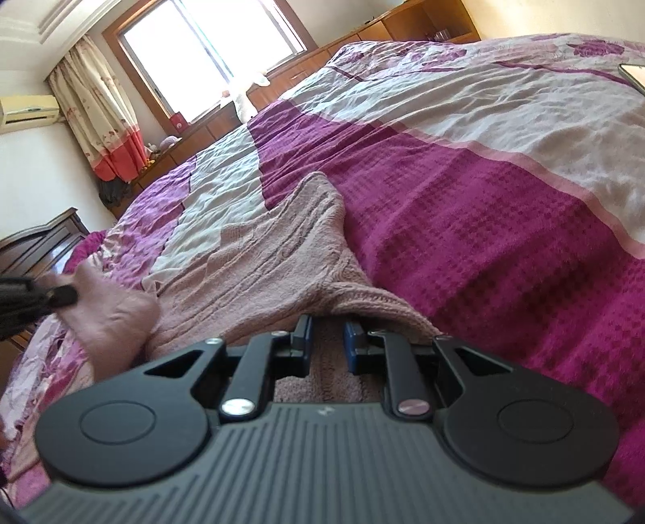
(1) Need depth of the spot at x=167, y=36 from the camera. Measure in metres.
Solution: About 2.056 m.
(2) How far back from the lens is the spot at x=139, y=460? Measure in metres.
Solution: 0.034 m from the camera.
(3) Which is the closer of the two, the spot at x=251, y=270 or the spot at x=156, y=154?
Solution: The closer one is the spot at x=251, y=270.
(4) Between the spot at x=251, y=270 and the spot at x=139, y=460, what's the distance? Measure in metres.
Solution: Approximately 0.232 m.
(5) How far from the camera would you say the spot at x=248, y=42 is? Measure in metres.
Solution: Roughly 2.274 m from the viewpoint.
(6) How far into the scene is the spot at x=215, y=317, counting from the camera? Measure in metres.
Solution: It's roughly 0.213 m from the lens.
